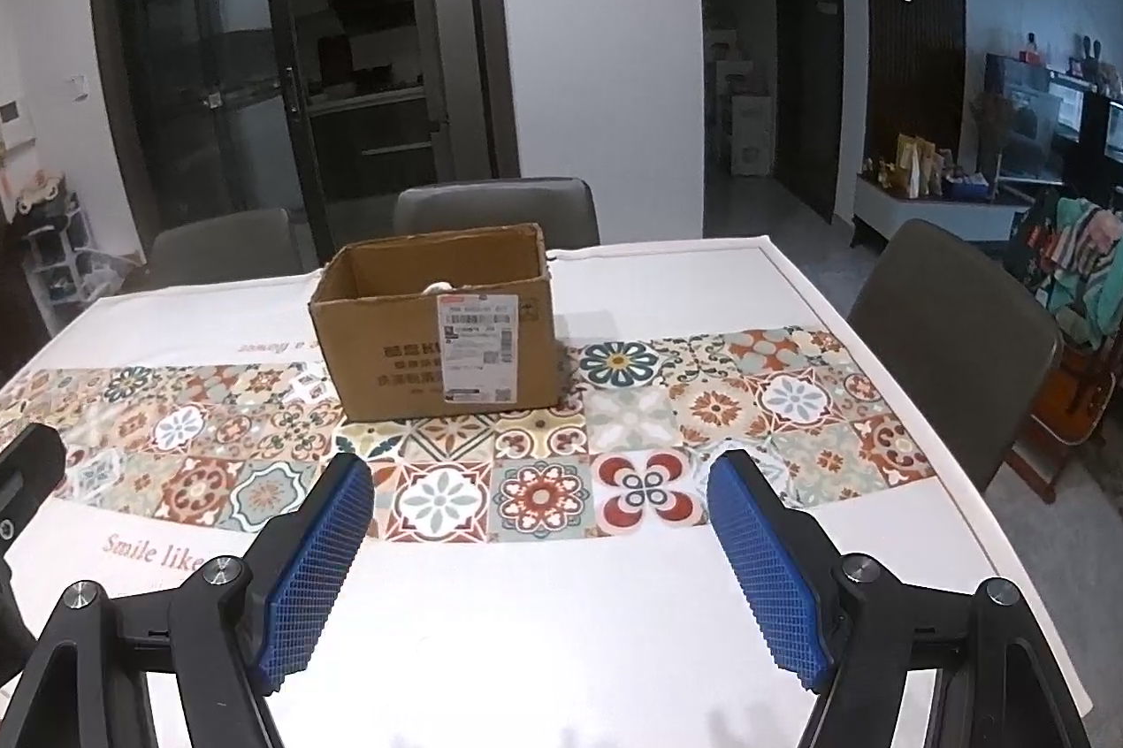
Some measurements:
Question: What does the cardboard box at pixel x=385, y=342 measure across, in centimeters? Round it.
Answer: 23 centimeters.

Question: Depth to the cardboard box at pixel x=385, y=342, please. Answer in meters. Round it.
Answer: 0.51 meters.

